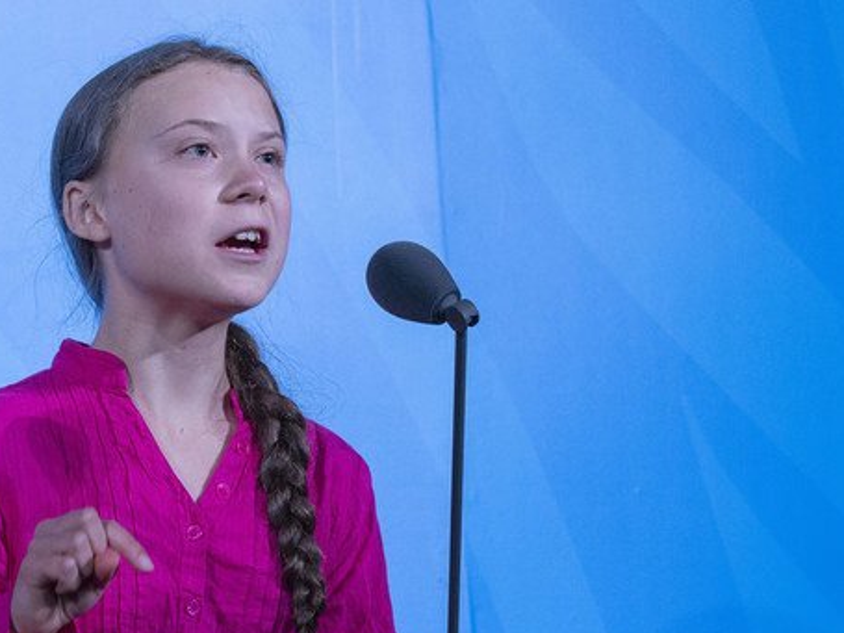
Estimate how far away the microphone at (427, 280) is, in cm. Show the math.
Edges: (391, 241), (453, 327)
Real size across the view ≈ 7.9 cm
Size in the image = sqrt((453 - 391)^2 + (327 - 241)^2) = 106 px
Focal length ≈ 5300 px
Distance from the camera = focal length * real size / size in the image = 5300 * 7.9 / 106 = 395.0 cm
